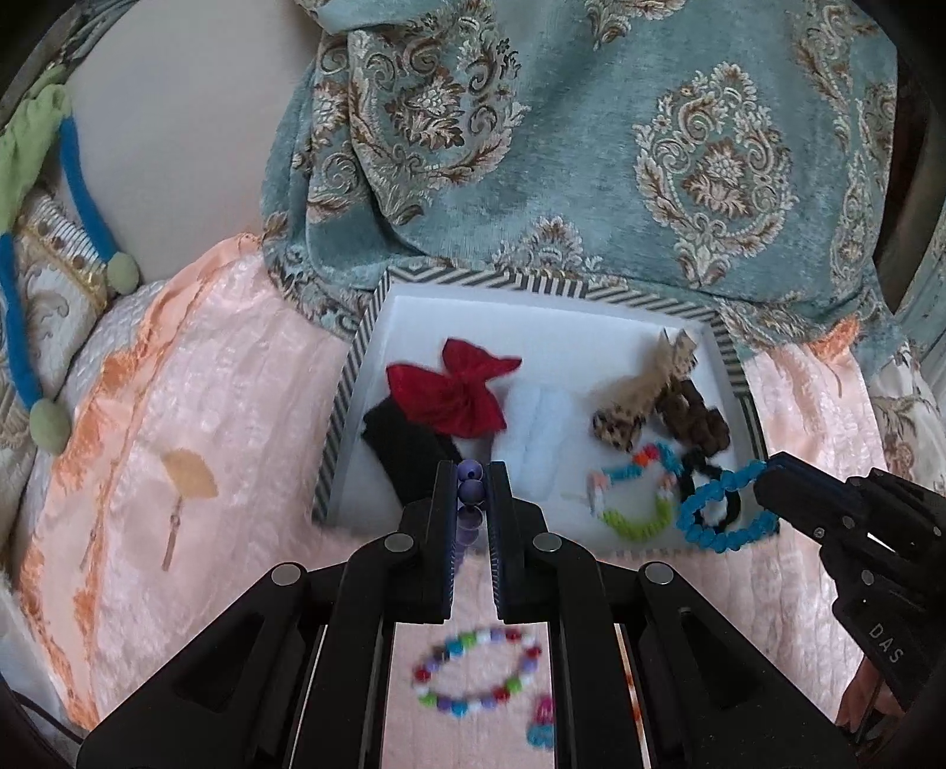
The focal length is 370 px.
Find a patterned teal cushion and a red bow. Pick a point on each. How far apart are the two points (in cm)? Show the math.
Patterned teal cushion: at (701, 151), depth: about 25.3 cm
Red bow: at (454, 401), depth: about 23.4 cm
Difference in the image plane: about 34.6 cm
Depth difference = 25.3 - 23.4 = 1.9 cm
Straight-line distance = sqrt(difference in the image plane^2 + depth difference^2) = sqrt(34.6^2 + 1.9^2) = 34.7 cm
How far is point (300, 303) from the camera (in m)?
0.316
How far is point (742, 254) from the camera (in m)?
0.305
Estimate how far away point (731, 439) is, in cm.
26.0
